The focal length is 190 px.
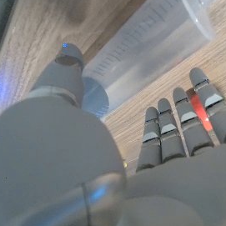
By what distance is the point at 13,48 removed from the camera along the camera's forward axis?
0.619ft

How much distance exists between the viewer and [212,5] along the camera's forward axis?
0.14 m

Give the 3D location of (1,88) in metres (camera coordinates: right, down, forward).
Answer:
(-0.115, -0.025, 0.238)

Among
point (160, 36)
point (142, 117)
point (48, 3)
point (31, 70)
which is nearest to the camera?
point (160, 36)

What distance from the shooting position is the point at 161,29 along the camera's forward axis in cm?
12.6

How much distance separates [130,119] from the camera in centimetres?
33.4

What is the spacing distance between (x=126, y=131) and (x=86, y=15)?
0.25 m

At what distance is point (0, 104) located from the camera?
0.879 ft

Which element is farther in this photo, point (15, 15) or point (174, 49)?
point (15, 15)

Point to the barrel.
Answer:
[145, 38]

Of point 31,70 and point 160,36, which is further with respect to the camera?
point 31,70

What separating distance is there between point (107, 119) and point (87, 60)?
14.1cm

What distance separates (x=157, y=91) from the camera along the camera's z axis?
25.6cm

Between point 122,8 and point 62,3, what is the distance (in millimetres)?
43

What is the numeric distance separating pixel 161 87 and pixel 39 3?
0.512 ft

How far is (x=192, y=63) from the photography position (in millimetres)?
207

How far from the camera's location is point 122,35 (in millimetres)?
156

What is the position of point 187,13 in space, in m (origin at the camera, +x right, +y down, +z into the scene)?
(0.045, -0.055, 0.105)
